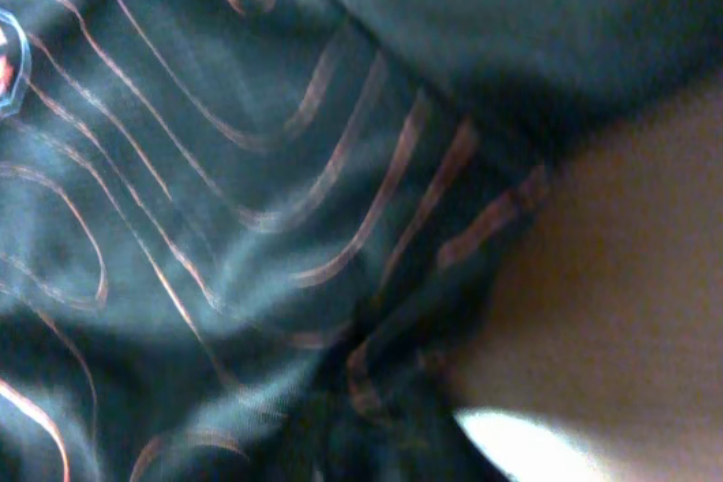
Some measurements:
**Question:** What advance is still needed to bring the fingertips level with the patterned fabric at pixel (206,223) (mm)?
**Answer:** roughly 31 mm

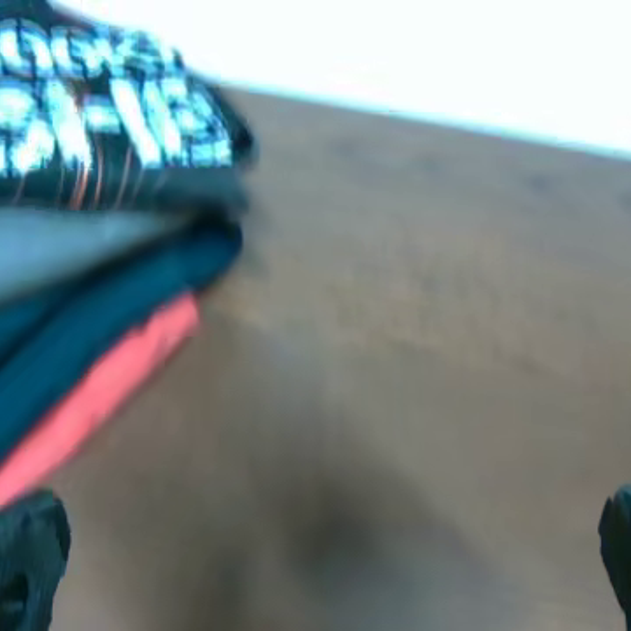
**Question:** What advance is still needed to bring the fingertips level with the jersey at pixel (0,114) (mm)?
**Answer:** roughly 194 mm

